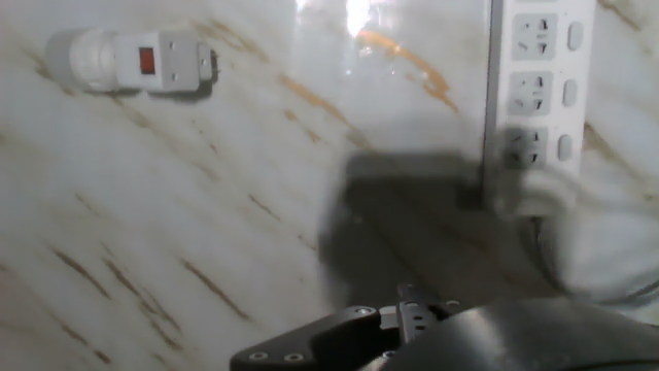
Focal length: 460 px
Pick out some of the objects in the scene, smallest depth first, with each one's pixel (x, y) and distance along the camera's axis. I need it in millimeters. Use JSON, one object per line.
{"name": "white plug adapter", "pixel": [99, 60], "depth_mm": 354}
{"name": "white power strip", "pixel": [541, 49], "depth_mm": 361}

